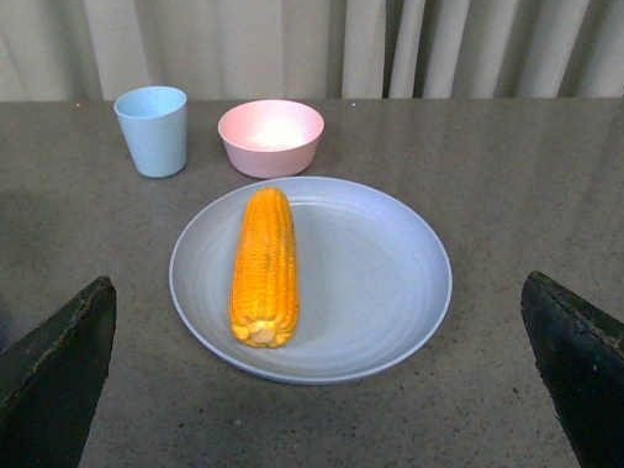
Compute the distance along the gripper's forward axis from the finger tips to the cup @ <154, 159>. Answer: 38.9 centimetres.
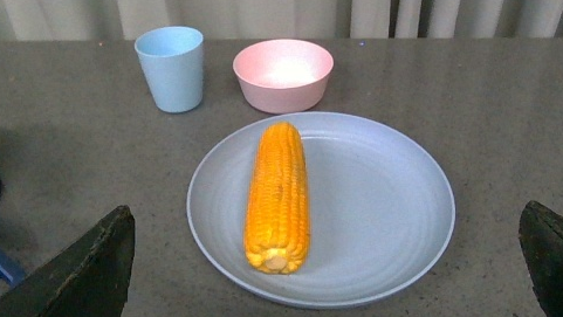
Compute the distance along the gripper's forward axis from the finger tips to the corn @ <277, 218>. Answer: 18.4 centimetres.
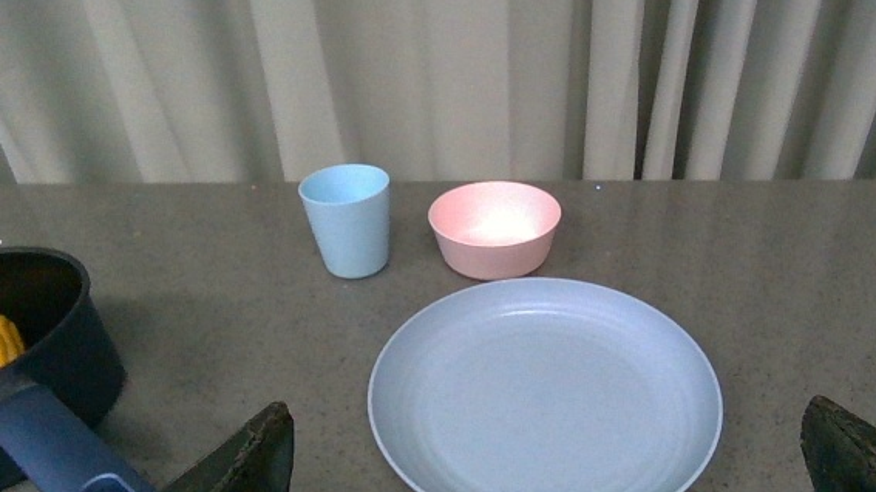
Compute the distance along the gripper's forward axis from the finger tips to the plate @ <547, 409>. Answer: 23.1 centimetres.
